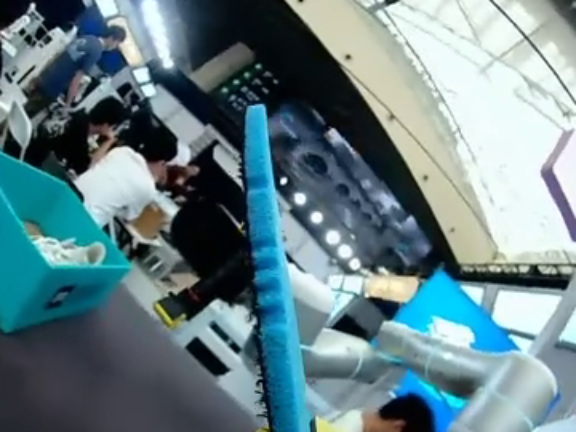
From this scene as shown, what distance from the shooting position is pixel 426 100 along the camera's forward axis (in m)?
5.686

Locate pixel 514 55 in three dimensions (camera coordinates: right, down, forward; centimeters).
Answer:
(326.3, -265.5, 386.0)

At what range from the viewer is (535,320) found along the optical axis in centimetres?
277.8

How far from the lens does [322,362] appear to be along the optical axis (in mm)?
573

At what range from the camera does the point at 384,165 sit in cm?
649.1

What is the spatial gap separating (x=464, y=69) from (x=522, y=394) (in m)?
5.897

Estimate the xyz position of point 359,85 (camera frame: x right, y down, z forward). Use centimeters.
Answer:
(120.7, -235.9, 562.4)

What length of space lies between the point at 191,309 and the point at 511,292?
4.350 m

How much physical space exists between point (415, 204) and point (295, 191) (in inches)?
95.14

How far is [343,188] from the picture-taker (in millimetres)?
6806

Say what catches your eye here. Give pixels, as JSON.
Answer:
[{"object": "insole", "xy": [271, 300]}]

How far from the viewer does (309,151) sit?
22.592ft

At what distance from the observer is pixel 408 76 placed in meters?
5.676

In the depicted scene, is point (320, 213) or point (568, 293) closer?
point (568, 293)

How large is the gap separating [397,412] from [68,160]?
84.92 inches

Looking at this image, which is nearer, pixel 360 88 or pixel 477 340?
pixel 477 340

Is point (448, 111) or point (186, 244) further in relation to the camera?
point (448, 111)

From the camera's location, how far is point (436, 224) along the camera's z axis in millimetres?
6340
